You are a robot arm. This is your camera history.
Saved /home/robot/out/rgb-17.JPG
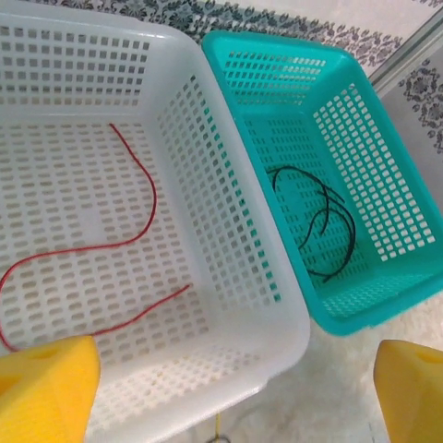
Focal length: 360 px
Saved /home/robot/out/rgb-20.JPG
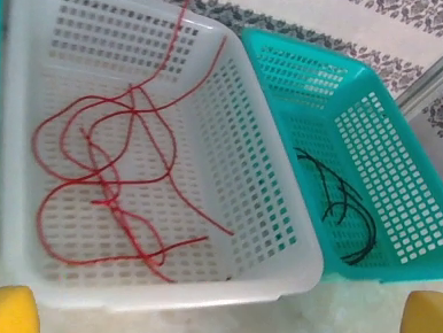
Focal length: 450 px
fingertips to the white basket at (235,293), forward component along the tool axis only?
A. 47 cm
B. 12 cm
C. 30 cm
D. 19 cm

D.

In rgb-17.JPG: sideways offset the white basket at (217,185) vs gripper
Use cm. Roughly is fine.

2 cm to the left

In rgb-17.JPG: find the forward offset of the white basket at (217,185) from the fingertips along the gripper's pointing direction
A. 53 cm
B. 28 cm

B.

